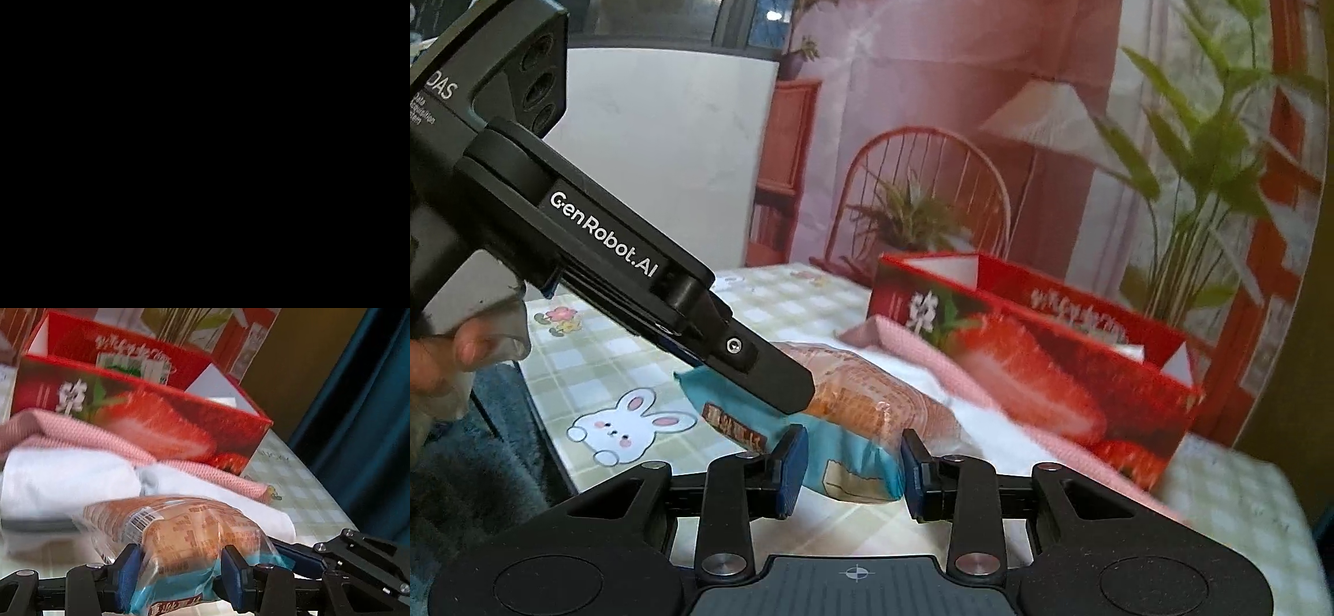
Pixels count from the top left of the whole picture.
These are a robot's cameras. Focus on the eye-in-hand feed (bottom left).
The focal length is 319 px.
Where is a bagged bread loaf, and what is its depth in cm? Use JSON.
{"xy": [186, 529], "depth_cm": 14.8}
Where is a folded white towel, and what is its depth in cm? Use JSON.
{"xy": [67, 487], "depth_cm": 23.8}
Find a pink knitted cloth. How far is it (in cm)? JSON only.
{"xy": [67, 436], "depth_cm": 28.1}
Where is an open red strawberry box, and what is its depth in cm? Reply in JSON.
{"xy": [143, 409], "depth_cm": 32.9}
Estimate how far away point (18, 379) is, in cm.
26.9
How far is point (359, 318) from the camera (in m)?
0.747
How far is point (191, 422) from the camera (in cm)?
35.5
